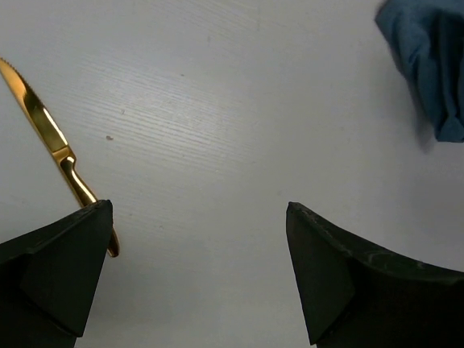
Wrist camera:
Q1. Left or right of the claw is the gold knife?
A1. left

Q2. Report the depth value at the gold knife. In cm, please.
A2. about 29.2 centimetres

